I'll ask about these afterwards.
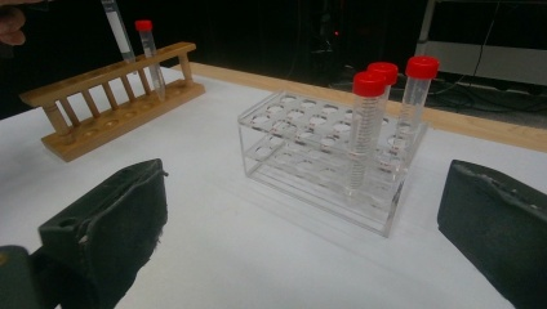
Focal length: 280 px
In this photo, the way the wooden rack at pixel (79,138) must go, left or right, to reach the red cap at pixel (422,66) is right.
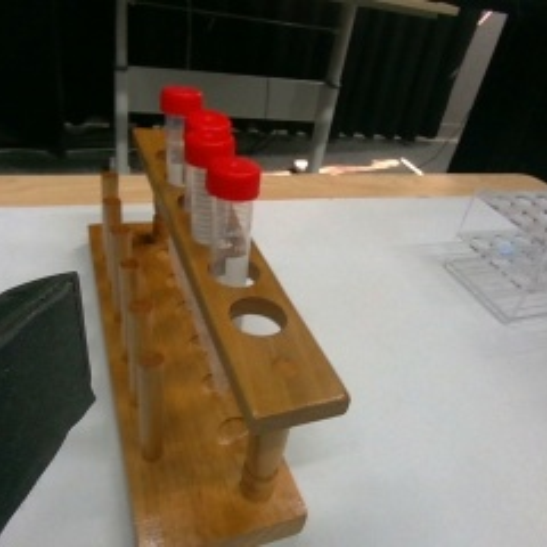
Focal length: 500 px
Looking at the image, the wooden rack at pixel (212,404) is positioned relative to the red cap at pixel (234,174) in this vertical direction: down.
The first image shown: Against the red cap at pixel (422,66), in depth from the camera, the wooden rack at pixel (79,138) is farther.
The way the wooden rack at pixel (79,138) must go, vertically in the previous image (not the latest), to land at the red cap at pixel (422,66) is up.
